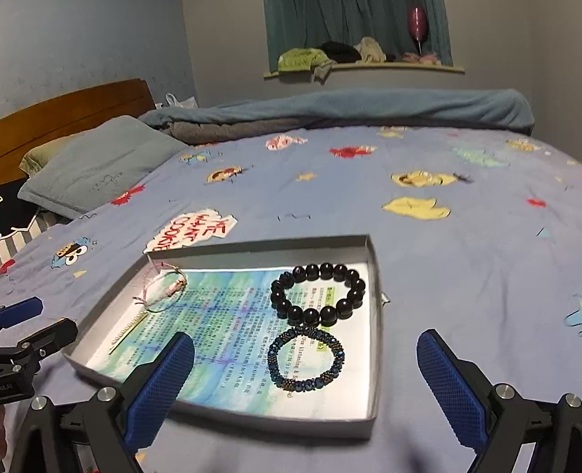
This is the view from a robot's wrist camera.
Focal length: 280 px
Operator: Depth of the spot at x=511, y=276 minus depth of the spot at x=483, y=345?
Robot: 4.9cm.
Operator: Depth of the spot at x=419, y=46 minus depth of the spot at x=527, y=234?
Robot: 171.5cm.
Operator: Depth of the spot at x=84, y=204 minus depth of the spot at x=512, y=359?
Robot: 52.1cm.
